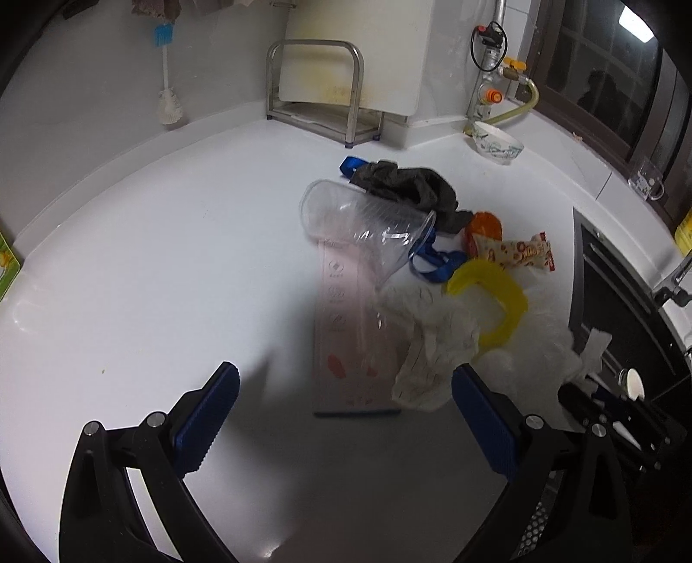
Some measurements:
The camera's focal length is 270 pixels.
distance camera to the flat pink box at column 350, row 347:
176 millimeters
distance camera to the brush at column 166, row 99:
256 millimeters
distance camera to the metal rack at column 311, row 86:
334 millimeters
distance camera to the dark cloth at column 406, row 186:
200 millimeters
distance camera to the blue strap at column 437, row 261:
224 millimeters
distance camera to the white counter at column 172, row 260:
202 millimeters
